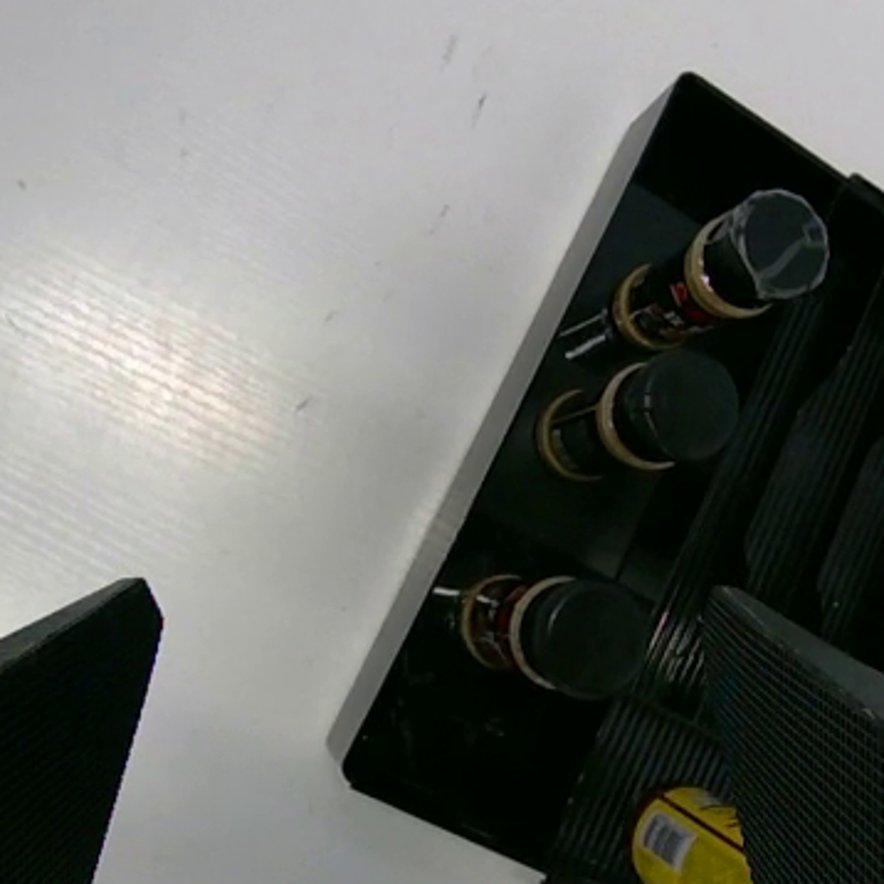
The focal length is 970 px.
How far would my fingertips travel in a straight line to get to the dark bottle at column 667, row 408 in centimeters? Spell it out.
twenty centimetres
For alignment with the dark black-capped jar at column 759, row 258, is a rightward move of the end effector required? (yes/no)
yes
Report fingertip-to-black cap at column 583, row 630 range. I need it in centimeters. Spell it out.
seventeen centimetres
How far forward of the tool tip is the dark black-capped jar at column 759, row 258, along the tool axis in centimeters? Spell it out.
twenty centimetres
